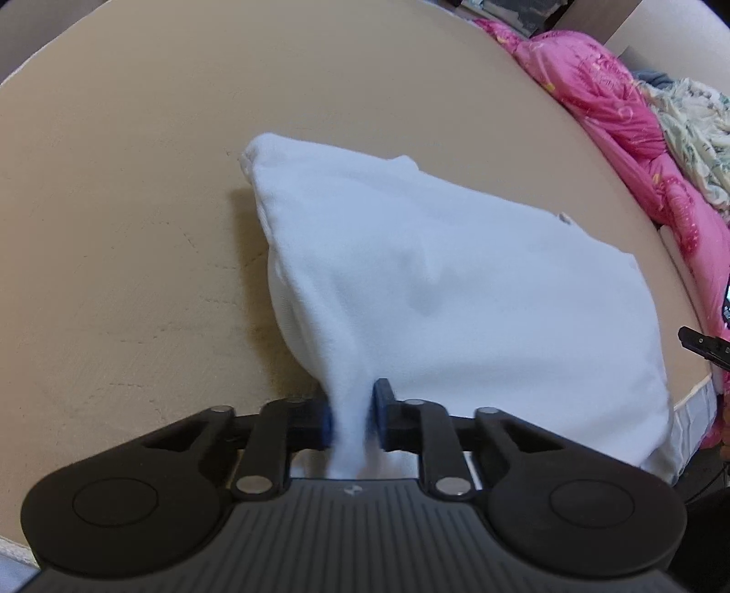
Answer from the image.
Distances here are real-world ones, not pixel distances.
- Please determine how far apart the point at x=142, y=85 and the point at x=413, y=315 are.
- 301 mm.
- Guess how far the tan bed sheet at x=118, y=218 is from the lens.
- 155 mm.
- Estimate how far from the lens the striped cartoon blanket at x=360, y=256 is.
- Not in this picture.
